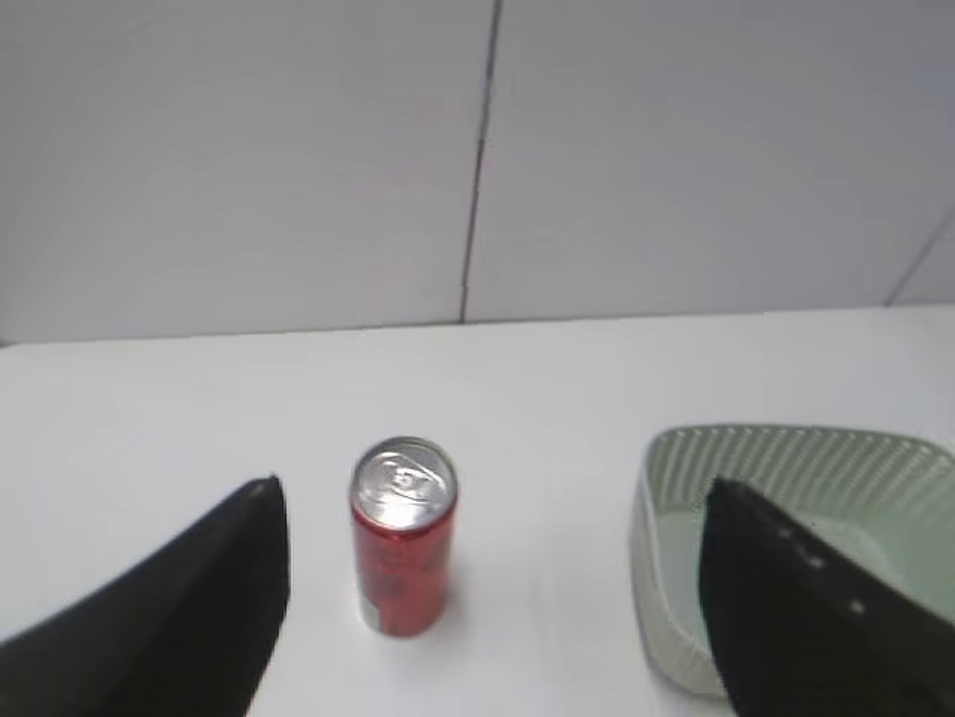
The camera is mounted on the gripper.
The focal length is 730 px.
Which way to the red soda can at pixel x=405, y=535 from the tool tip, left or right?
Left
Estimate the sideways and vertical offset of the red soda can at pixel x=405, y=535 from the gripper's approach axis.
4.1 centimetres to the left, 14.4 centimetres down
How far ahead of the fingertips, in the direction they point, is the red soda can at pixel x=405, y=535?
~20.2 centimetres
